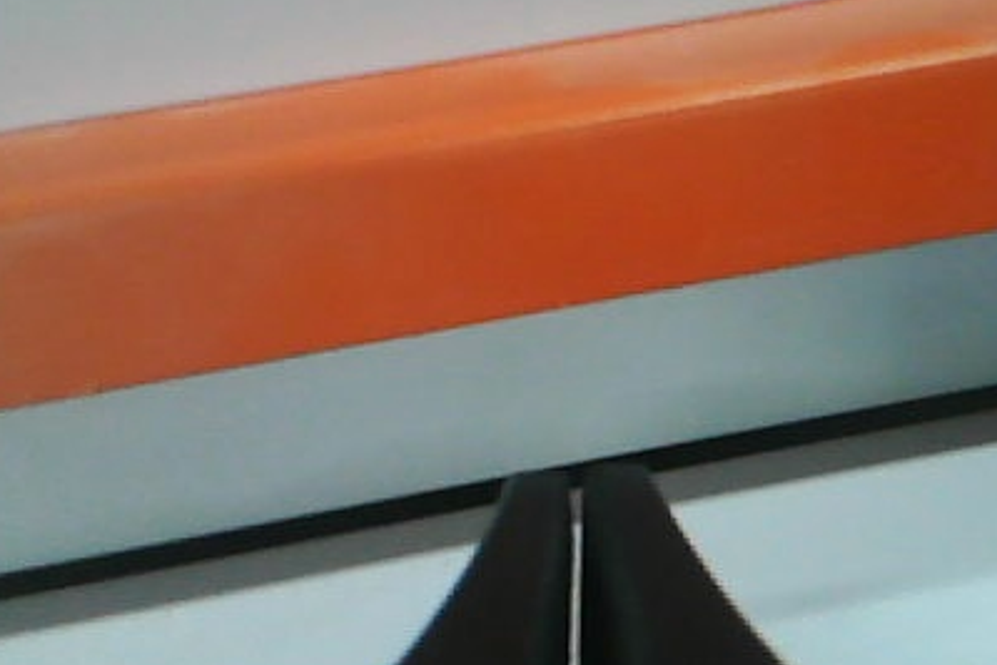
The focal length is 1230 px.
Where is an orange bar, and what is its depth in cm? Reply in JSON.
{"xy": [145, 247], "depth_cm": 12.8}
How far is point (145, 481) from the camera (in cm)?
16.6
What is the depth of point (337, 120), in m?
0.138
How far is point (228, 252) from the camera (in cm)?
13.0
